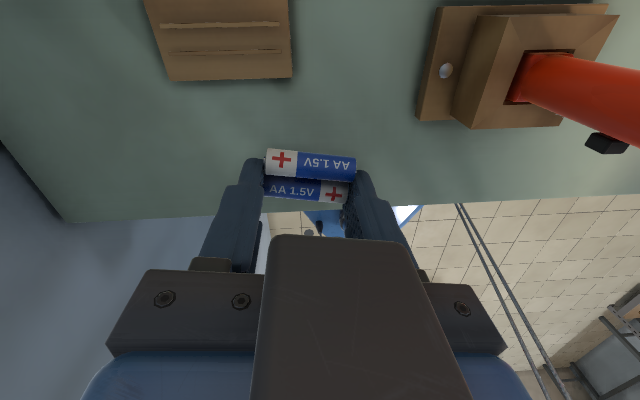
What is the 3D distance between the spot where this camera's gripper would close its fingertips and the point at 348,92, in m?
0.065

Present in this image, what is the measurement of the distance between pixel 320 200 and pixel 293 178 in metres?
0.020

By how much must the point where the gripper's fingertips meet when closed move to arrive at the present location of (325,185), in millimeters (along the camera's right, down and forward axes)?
(12, 1, -9)

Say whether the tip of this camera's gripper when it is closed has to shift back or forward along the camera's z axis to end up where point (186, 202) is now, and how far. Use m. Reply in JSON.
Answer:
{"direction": "forward", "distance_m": 0.050}

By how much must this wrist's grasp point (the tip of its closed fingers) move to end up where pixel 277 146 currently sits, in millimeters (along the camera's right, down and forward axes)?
(-22, -28, 27)

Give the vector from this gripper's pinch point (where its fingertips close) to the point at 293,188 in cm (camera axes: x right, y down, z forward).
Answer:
(-0.6, 0.3, -1.2)

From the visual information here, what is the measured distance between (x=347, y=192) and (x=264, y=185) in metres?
0.047

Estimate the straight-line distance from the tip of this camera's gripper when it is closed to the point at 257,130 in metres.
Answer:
0.054

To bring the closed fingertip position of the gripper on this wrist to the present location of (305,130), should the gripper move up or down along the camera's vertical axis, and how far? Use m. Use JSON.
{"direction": "up", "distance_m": 0.038}

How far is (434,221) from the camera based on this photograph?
1.344 m

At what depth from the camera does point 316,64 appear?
0.155 m

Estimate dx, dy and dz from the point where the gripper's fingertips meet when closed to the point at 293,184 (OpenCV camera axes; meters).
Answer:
(-0.006, 0.001, -0.012)

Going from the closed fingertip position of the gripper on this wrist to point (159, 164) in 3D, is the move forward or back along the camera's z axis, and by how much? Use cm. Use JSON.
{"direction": "forward", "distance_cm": 2.9}

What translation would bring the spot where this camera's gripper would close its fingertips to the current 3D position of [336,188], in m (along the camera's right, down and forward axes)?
(0.018, 0.003, -0.008)

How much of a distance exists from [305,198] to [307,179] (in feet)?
0.036

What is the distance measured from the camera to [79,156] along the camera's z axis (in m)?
0.180

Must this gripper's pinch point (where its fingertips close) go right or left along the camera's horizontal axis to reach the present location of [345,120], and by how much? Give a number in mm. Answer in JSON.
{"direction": "right", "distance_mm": 26}

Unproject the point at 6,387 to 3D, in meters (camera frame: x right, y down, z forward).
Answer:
(-0.207, 0.124, 0.172)

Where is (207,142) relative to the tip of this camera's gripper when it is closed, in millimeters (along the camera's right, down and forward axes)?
(-69, -30, 22)

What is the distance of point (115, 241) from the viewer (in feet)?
0.900
